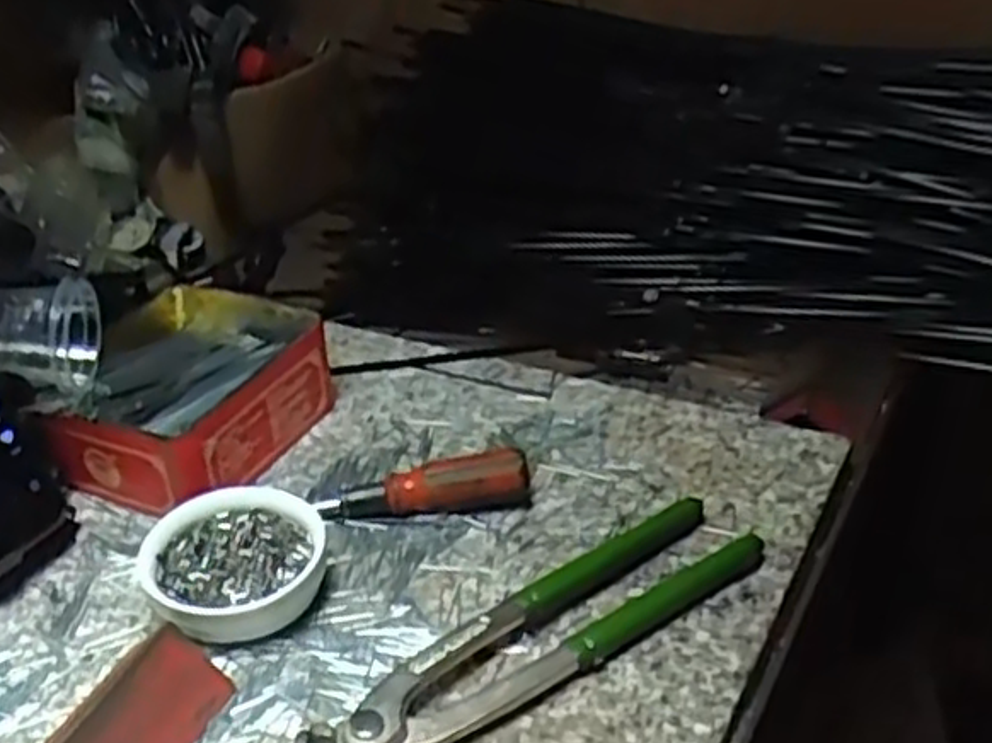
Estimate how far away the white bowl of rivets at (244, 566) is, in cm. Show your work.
Edges: (136, 563), (327, 563)
Real span ≈ 7.5 cm
Span in pixels = 327 - 136 = 191 px
Focal length ≈ 1090 px
Distance = focal length · real span / span in pixels = 1090 · 7.5 / 191 = 42.8 cm
